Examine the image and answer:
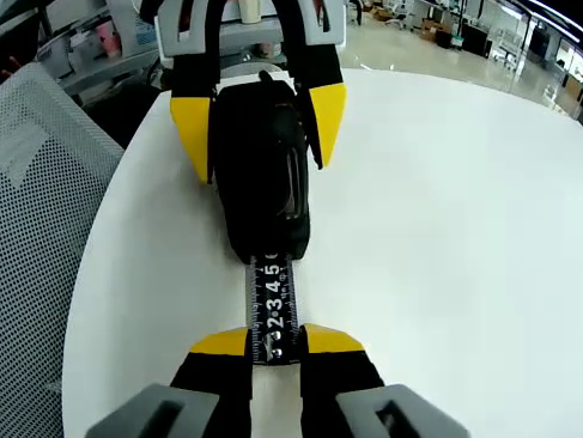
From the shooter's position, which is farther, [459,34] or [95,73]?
[459,34]

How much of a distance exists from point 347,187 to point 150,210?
0.507 ft

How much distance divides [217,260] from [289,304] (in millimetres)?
56

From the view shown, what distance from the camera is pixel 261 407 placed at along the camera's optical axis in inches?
4.07

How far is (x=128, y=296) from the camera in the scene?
137 millimetres

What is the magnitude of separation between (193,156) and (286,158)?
5.5 cm

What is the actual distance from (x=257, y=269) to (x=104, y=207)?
0.16 metres

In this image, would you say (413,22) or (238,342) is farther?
(413,22)

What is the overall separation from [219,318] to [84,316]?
106 millimetres

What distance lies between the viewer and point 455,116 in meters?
0.25

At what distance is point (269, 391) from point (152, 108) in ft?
1.11

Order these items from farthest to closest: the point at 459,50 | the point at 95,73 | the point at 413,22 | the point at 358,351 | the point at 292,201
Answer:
the point at 413,22 > the point at 459,50 > the point at 95,73 > the point at 292,201 > the point at 358,351

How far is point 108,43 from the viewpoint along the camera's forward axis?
0.63 metres

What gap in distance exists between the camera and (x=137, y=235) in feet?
0.54

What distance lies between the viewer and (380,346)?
0.12 metres

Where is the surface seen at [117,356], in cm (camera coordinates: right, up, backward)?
(-10.6, -8.7, -11.3)

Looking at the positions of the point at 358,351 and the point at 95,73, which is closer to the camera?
the point at 358,351

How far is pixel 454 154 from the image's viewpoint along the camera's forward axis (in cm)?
20.8

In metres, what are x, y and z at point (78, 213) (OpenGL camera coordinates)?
(-0.205, 0.003, -0.180)

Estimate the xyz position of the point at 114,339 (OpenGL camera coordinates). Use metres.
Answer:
(-0.111, -0.079, -0.119)

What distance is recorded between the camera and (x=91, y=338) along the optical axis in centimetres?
11.6

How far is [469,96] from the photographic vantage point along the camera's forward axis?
0.962 ft

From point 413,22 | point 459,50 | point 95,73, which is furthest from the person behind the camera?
point 413,22
